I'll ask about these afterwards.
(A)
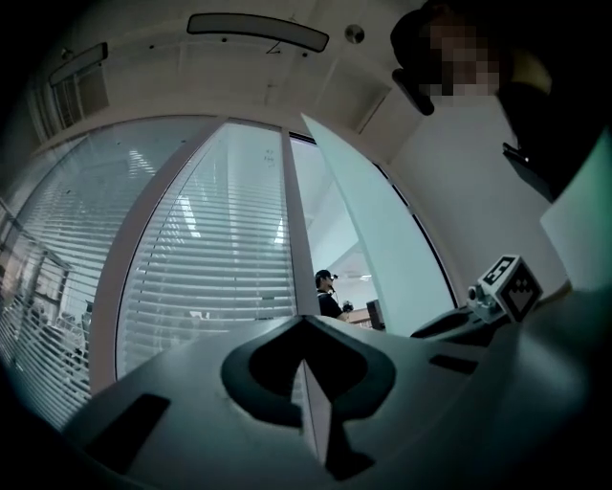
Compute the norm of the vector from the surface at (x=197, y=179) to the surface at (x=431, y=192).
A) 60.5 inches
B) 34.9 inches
A
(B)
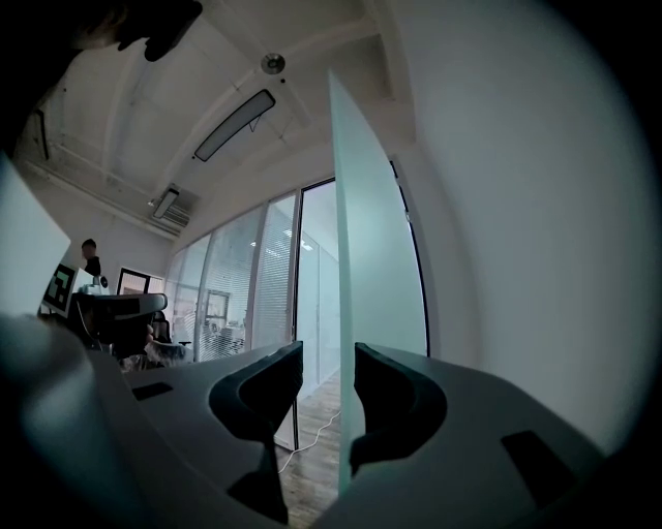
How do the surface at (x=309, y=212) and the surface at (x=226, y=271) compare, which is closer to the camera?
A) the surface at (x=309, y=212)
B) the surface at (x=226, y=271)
A
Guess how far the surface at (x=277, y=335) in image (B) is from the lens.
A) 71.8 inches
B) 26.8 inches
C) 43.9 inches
C
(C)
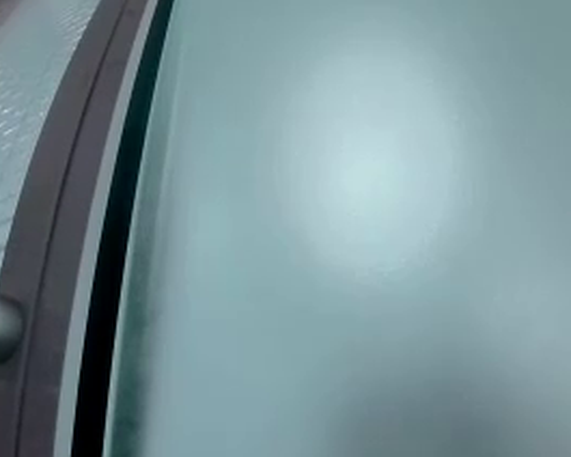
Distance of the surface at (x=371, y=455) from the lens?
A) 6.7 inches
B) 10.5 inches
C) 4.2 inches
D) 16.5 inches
C
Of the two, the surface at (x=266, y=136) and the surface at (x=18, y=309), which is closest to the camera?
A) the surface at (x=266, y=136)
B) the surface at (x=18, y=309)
B
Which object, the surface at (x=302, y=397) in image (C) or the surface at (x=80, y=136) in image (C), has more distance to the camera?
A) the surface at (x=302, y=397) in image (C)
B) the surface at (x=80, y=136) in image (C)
B
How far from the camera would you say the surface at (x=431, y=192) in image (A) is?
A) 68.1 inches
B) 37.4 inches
B
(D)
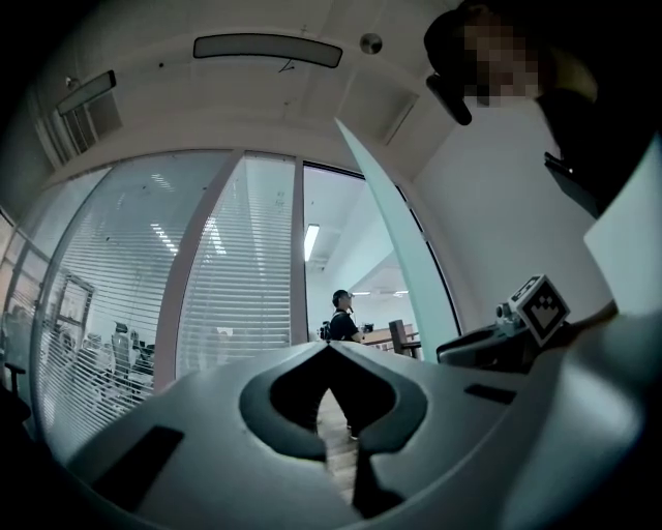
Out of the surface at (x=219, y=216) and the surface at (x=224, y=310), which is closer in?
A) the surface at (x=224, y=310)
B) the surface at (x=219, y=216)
A
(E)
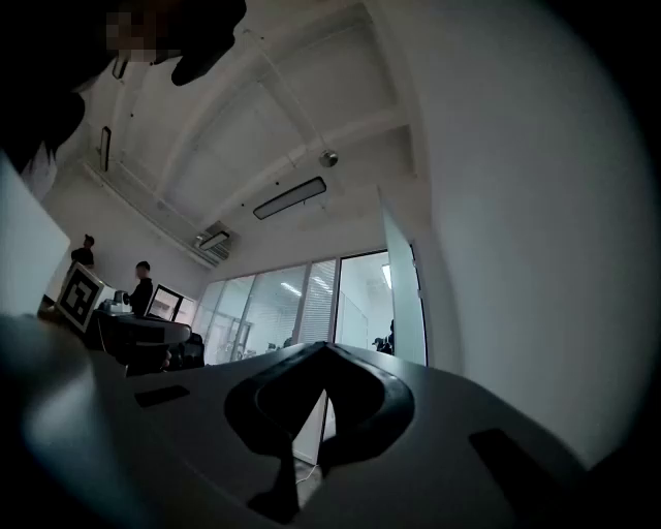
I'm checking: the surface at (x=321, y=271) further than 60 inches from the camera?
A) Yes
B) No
A
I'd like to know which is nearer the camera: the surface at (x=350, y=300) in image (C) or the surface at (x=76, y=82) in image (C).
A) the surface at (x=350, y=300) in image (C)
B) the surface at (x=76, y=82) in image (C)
A
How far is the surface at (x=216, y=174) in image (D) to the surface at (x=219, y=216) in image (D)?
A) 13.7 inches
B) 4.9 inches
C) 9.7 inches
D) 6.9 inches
A
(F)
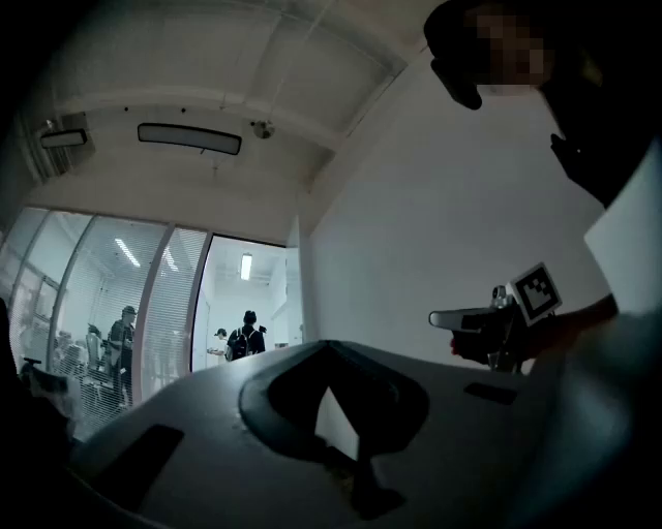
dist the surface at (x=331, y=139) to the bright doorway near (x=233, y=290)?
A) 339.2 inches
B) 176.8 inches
B
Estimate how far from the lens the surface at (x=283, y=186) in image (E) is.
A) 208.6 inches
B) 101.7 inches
B
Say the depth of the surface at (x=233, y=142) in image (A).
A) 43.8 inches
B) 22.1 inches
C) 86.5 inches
B
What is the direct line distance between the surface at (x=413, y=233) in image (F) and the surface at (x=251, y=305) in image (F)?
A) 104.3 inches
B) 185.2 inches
B
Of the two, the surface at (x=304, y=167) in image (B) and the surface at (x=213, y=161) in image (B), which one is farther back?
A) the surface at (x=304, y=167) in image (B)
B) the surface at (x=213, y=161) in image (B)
B
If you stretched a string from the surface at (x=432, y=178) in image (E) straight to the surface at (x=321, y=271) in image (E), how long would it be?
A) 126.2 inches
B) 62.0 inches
B
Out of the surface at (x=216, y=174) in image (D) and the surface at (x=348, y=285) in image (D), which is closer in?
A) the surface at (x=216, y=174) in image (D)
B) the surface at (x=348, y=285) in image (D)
A
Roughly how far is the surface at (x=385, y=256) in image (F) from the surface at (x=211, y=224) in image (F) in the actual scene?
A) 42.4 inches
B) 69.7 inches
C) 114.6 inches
B
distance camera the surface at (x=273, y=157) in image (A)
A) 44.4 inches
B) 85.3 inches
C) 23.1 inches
C
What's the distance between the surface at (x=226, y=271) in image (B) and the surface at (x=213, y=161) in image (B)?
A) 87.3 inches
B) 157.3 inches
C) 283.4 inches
A
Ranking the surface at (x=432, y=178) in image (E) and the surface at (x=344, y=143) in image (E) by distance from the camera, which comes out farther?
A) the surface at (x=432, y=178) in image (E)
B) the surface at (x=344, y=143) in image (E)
B
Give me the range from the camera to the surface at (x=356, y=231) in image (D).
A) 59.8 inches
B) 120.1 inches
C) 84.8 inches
B
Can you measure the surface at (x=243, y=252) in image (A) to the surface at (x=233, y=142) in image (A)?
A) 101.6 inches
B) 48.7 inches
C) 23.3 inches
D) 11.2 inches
C
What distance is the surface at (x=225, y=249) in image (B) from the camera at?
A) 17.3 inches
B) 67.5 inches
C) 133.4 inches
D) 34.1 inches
B
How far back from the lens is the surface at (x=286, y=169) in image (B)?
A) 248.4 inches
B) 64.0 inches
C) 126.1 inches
B
